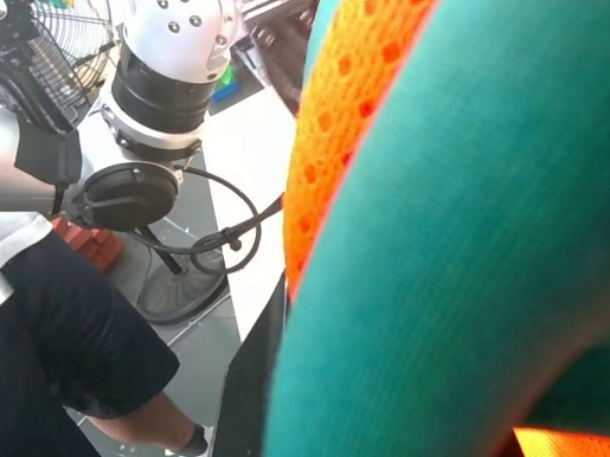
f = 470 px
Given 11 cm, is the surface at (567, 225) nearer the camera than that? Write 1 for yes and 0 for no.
1
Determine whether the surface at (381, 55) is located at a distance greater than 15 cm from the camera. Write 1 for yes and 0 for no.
0
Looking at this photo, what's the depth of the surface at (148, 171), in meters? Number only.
0.284
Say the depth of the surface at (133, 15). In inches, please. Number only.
8.7
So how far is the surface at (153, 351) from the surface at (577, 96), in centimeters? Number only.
78.3
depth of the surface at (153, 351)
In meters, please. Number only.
0.749
